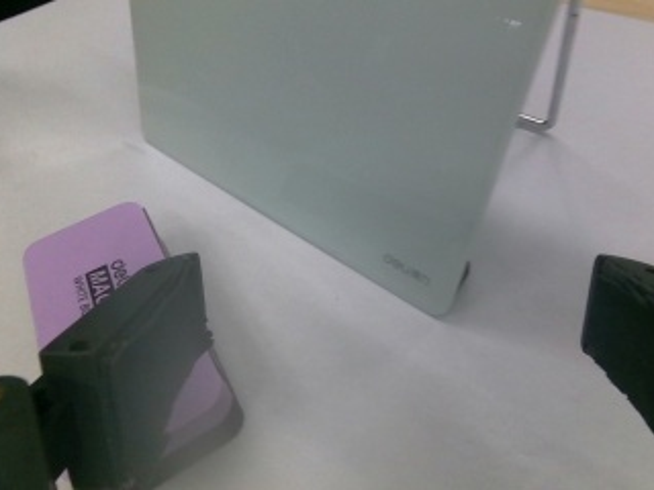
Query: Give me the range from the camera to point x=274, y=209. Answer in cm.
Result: 21.8 centimetres.
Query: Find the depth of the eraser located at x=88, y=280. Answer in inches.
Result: The depth is 6.8 inches.
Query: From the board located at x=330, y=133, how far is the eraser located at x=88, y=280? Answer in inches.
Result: Just about 4.2 inches.
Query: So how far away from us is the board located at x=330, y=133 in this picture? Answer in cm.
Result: Looks like 17.7 centimetres.
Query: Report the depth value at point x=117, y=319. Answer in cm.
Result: It's roughly 7.1 centimetres from the lens.
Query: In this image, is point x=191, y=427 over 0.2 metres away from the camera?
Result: no
